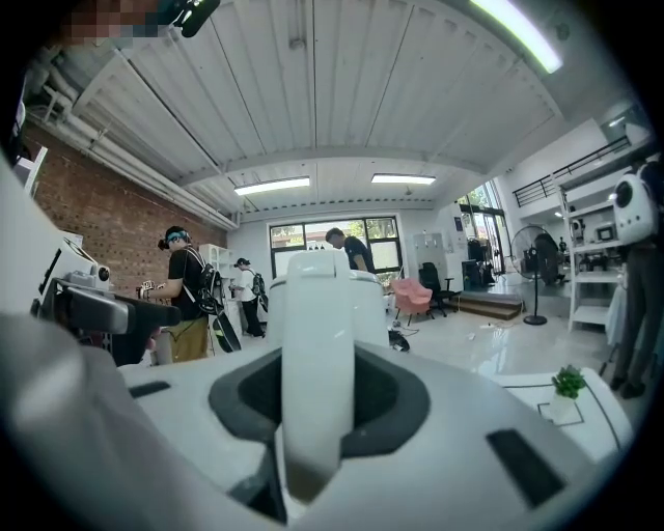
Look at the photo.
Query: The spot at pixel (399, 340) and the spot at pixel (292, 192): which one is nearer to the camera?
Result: the spot at pixel (399, 340)
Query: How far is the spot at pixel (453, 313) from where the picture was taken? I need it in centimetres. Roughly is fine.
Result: 259cm
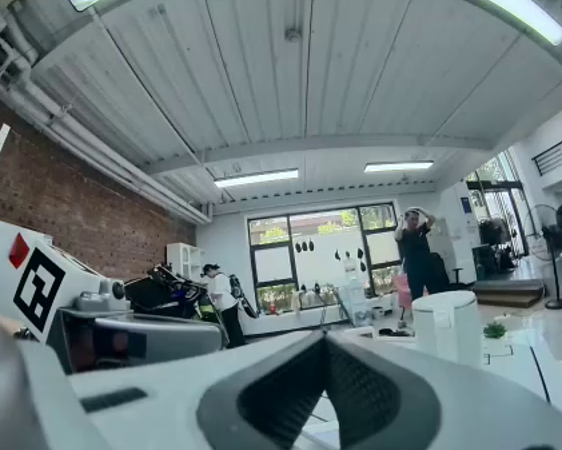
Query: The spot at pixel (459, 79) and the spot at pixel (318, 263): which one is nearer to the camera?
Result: the spot at pixel (459, 79)
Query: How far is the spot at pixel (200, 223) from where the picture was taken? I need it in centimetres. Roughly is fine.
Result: 451cm
